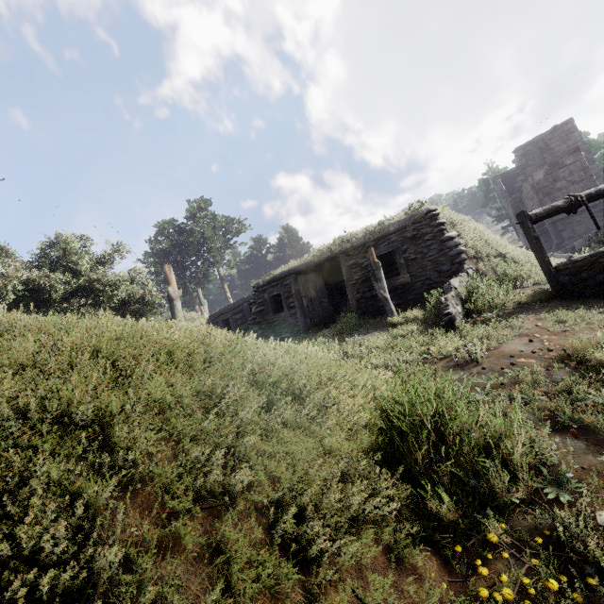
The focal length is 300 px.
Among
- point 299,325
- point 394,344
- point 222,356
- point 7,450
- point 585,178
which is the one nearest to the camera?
point 7,450

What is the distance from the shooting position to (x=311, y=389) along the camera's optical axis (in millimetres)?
2807

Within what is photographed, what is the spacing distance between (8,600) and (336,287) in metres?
17.7

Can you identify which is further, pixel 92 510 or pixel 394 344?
pixel 394 344

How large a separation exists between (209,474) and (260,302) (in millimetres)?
12312

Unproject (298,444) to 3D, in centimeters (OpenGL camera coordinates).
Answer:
(-2, -106, -223)

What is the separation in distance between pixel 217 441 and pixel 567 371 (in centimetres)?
391

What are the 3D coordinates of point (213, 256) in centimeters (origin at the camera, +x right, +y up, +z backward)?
(-833, 432, -2850)

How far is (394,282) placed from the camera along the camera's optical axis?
9.89 m

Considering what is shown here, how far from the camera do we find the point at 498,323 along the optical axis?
5.66 meters

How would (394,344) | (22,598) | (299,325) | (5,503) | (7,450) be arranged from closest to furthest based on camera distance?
1. (22,598)
2. (5,503)
3. (7,450)
4. (394,344)
5. (299,325)

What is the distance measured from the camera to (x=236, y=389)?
2.23m

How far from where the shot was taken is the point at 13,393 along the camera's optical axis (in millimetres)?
1629

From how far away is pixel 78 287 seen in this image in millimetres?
11203

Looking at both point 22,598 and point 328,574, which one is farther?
point 328,574

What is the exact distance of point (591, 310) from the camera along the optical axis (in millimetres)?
4906

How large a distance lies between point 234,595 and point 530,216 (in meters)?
7.50

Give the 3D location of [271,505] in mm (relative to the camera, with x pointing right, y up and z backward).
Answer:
(-188, -1244, -1848)

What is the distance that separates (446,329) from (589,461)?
4.01 meters

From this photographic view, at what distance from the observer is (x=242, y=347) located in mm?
2904

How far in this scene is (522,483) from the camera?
7.06 feet

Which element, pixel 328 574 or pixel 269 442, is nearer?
pixel 328 574

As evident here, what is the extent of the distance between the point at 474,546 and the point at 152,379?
2.42 metres
